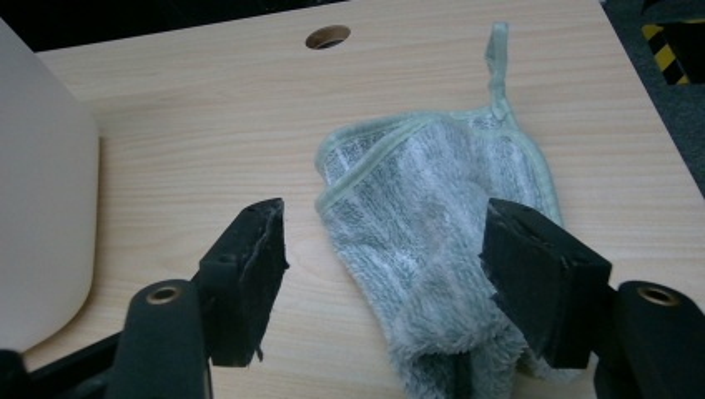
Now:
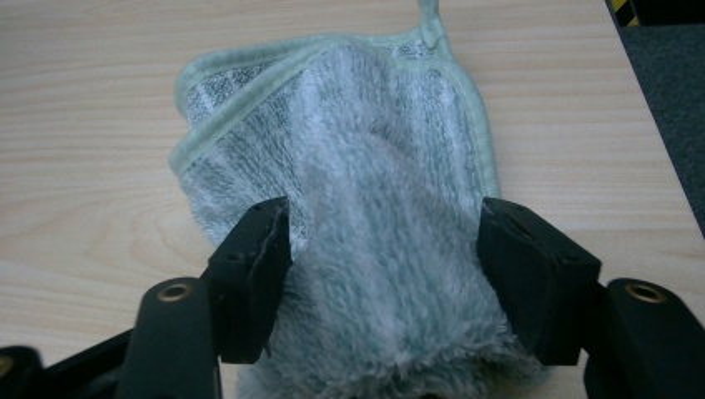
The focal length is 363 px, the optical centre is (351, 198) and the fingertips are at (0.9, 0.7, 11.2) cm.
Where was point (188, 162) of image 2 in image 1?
[332, 201]
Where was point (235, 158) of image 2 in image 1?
[365, 199]
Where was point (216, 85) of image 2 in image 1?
[349, 149]
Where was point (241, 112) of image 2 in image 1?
[369, 167]
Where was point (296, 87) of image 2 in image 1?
[403, 150]
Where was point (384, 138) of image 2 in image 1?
[479, 184]
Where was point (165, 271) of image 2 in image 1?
[300, 284]
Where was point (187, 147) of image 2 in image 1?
[333, 191]
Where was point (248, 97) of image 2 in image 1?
[373, 157]
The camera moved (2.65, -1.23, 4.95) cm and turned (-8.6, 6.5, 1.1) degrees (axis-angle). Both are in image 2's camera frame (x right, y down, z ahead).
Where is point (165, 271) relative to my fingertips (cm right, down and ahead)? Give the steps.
Same point in image 1: (300, 284)
Lens distortion: small
Corrected for the turn = (300, 284) rotated by (8.6, -6.5, -1.1) degrees = (260, 231)
Disparity in x = 260 − 165 = 95 px
Pixels from centre = 260 − 351 = -91 px
Depth = (focal length × move right − pixels from centre × move ahead) ÷ disparity = (363 × 2.65 − (-91) × 4.95) ÷ 95 = (961.95 − (-450.45)) ÷ 95 = 1412.4 ÷ 95 = 14.9 cm
Right of the camera = (x − centre x) × depth ÷ focal length = (165 − 351) × 14.9 ÷ 363 = -7.6 cm
Down from the camera = (y − centre y) × depth ÷ focal length = (271 − 198) × 14.9 ÷ 363 = 3.0 cm
Offset = (right, down, depth) − fingertips = (-7.6, 3.0, 14.9) − (0.9, 0.7, 11.2) = (-8.5, 2.3, 3.7) cm
Between the fingers? no
